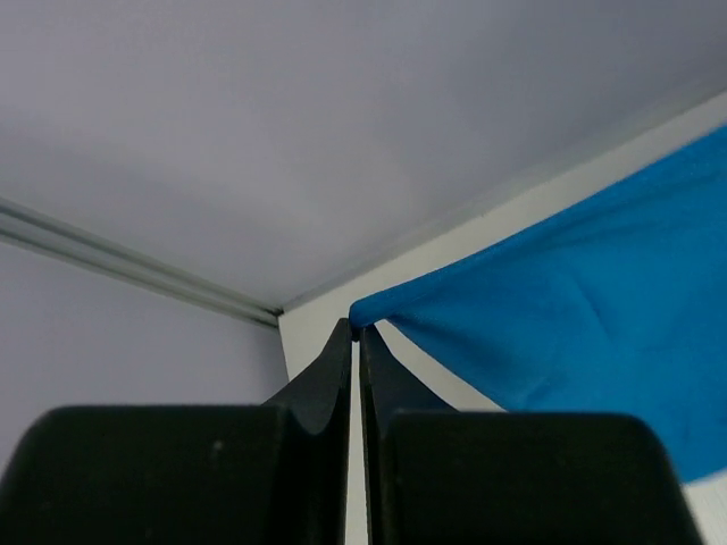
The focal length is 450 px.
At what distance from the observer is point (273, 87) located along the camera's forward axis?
39.6 cm

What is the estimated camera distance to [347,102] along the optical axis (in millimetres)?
430

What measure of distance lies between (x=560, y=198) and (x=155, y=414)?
0.622 metres

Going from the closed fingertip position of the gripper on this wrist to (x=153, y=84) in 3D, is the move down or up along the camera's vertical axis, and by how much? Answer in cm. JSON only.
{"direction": "up", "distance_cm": 17.5}

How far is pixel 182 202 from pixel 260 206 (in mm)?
87

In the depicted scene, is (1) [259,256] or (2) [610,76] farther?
(1) [259,256]

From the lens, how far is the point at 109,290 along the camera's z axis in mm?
510

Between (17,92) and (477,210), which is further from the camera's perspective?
(477,210)

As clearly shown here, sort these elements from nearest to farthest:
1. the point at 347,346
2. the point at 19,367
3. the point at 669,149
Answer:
the point at 347,346 < the point at 19,367 < the point at 669,149

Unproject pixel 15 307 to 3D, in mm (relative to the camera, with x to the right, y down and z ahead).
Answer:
(-327, 30, 412)

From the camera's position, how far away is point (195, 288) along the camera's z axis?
0.613 meters

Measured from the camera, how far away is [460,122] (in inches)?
19.37

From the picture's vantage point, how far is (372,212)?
59.3cm

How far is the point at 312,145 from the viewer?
466 millimetres

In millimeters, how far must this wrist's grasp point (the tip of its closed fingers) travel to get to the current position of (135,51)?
318

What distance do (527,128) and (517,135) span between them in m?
0.013

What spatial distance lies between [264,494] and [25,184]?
1.650 ft

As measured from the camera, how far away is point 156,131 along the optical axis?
40.1 cm

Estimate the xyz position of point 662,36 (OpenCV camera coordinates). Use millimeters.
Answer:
(311, -248, 460)

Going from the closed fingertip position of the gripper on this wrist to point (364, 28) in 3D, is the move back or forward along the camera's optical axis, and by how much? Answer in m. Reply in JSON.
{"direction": "forward", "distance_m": 0.221}

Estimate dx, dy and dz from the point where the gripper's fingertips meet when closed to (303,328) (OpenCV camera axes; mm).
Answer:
(-94, 67, 564)

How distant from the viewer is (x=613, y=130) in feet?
1.850

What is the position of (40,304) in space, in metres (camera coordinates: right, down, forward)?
(-0.319, 0.029, 0.433)

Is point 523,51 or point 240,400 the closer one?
point 523,51

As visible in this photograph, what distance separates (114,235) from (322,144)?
25.9cm

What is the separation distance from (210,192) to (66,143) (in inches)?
5.44

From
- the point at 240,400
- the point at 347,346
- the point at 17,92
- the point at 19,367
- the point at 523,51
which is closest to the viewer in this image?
the point at 347,346
